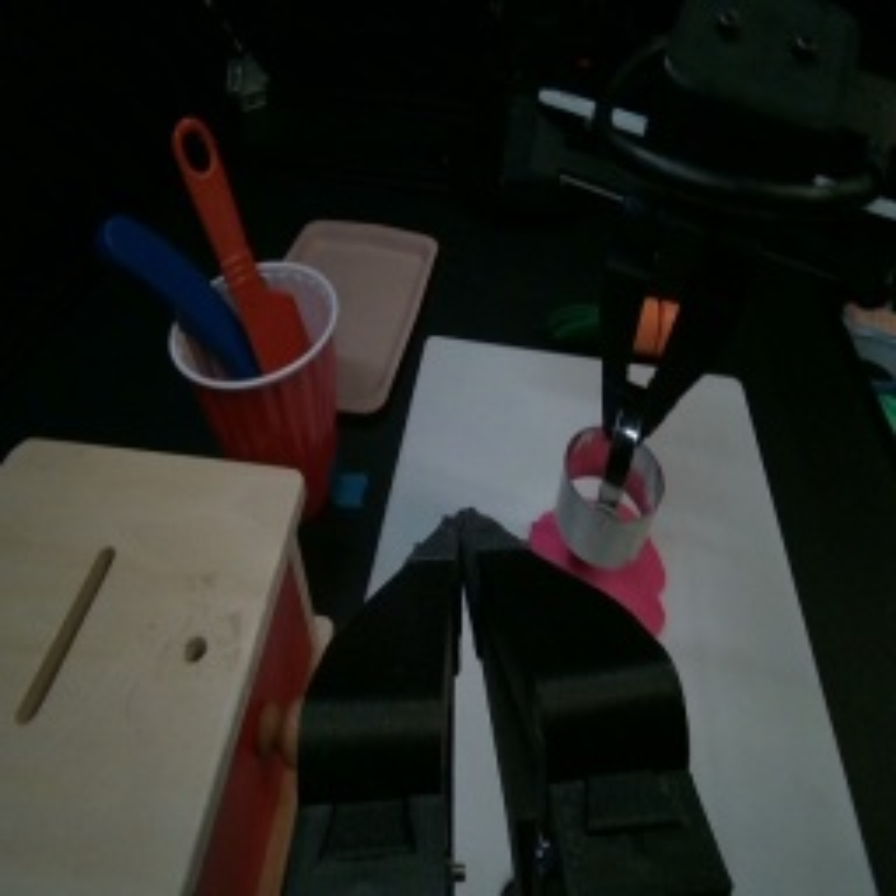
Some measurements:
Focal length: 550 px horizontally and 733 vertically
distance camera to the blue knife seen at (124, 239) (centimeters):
27.9
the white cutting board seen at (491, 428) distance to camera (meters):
0.420
